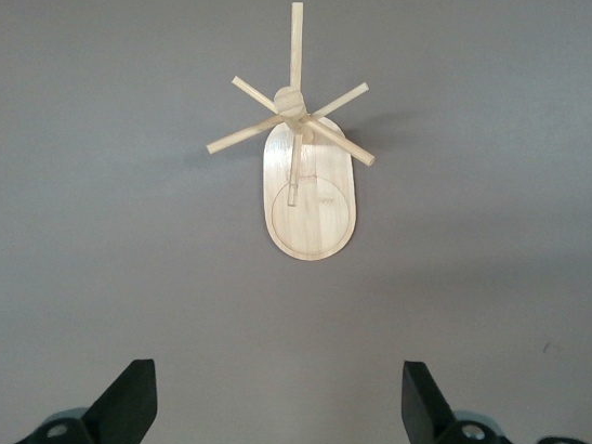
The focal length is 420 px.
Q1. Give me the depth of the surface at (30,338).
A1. About 690 millimetres from the camera.

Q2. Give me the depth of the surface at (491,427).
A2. About 657 millimetres from the camera.

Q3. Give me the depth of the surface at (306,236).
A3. About 639 millimetres from the camera.

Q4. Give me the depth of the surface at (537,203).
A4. About 621 millimetres from the camera.

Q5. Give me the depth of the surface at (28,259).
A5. About 677 millimetres from the camera.

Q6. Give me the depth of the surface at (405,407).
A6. About 144 millimetres from the camera.

